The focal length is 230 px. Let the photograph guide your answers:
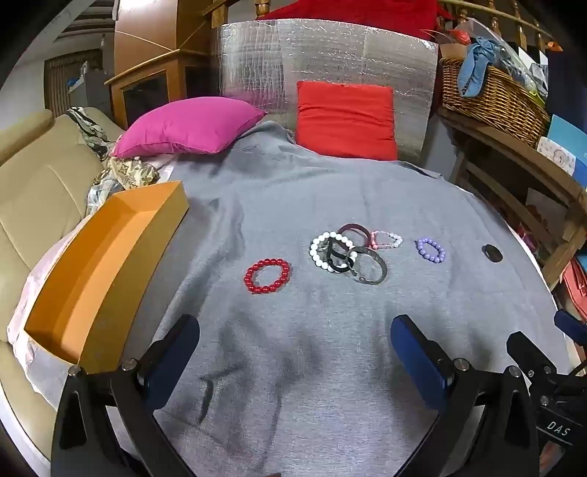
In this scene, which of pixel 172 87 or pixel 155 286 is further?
pixel 172 87

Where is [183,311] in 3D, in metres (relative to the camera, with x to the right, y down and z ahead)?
(-0.128, 0.068, 0.235)

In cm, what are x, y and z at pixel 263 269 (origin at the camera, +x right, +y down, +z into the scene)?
(-4.1, 2.3, 30.6)

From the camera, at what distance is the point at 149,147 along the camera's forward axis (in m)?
0.463

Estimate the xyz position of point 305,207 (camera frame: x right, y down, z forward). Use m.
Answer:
(0.023, -0.085, 0.415)

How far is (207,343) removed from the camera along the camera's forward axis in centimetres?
21.6

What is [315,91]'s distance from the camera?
744mm

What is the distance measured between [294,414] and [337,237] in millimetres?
238

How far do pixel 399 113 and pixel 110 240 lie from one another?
1119mm

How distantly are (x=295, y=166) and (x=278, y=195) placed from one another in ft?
0.520

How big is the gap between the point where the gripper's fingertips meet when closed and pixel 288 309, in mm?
130

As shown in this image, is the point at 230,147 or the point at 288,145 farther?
the point at 288,145

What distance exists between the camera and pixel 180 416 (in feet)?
0.508

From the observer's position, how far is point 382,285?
275mm

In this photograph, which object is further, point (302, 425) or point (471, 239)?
point (471, 239)

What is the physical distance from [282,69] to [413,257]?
3.033 feet

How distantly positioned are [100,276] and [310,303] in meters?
0.347

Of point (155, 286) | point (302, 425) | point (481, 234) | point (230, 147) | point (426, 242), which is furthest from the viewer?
point (230, 147)

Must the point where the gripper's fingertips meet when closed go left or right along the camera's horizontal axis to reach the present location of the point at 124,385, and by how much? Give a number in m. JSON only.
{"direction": "left", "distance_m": 0.056}

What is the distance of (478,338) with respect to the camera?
0.205 meters

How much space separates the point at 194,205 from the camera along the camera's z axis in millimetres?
428

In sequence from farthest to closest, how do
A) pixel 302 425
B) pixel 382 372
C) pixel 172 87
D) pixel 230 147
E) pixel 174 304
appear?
1. pixel 172 87
2. pixel 230 147
3. pixel 174 304
4. pixel 382 372
5. pixel 302 425

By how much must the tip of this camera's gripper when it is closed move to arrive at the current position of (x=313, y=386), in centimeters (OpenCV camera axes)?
(2.0, 9.3, 5.7)

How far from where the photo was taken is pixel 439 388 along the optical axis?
5.6 cm

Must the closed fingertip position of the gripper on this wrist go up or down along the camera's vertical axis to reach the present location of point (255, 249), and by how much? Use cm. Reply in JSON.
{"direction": "up", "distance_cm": 3.9}

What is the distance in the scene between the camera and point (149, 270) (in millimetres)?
278

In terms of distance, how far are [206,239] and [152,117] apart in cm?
44.0
